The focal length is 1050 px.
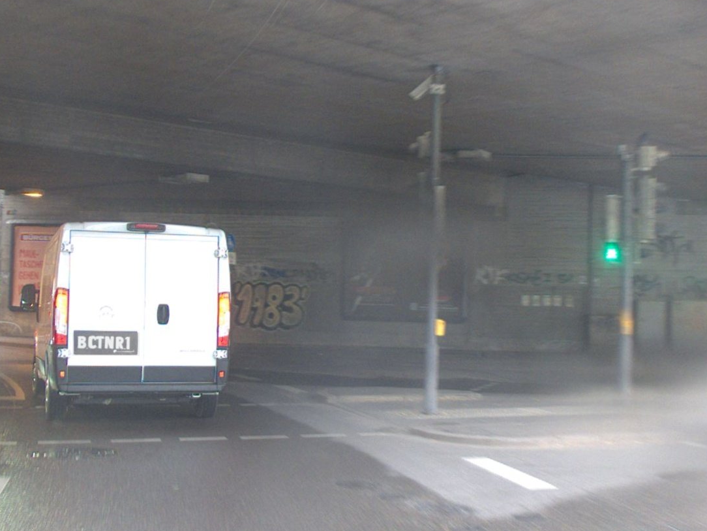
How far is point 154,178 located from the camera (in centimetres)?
2742

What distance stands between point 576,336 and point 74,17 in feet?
72.1

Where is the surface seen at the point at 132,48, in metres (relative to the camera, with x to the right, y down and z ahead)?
(-2.81, -2.62, 13.31)

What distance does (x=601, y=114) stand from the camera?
1695 cm

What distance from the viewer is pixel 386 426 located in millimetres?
12109

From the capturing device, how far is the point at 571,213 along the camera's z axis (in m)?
31.2

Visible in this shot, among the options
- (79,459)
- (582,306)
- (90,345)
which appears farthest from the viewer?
(582,306)

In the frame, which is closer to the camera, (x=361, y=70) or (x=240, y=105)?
(x=361, y=70)

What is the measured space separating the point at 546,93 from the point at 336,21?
15.4 ft

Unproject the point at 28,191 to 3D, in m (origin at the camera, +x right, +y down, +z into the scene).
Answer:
(-9.68, -2.10, 31.16)

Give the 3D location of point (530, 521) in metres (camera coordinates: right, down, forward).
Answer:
(1.15, 1.58, 6.85)

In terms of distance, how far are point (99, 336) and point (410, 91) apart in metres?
6.47

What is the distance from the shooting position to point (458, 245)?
3178 cm

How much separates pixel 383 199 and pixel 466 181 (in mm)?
2493

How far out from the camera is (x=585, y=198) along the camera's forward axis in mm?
31137

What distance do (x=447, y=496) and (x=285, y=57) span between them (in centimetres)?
737

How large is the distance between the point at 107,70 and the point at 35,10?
3.18 m

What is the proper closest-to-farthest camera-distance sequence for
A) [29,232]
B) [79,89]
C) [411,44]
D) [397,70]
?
[411,44] → [397,70] → [79,89] → [29,232]

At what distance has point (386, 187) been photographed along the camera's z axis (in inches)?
1124

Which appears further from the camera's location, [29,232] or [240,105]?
[29,232]

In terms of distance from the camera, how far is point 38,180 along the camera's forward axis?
1138 inches

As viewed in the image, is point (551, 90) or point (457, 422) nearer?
point (457, 422)

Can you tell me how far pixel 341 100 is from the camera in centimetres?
1637
